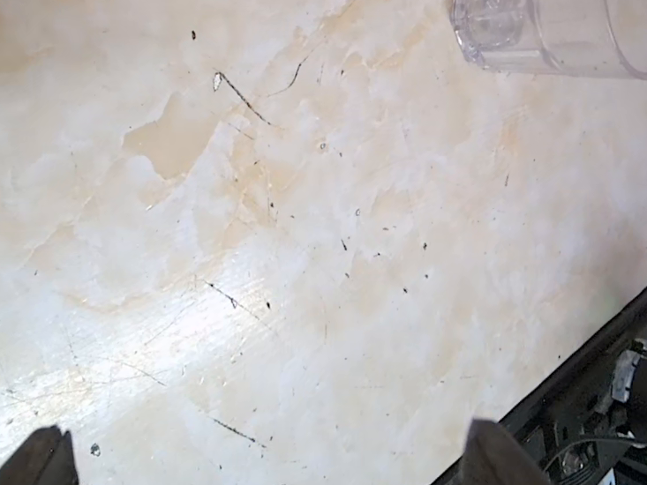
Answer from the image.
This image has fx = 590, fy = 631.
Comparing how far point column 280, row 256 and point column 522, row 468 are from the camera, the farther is point column 280, row 256.
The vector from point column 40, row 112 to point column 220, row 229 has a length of 8.9cm.
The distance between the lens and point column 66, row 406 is 22.7cm.
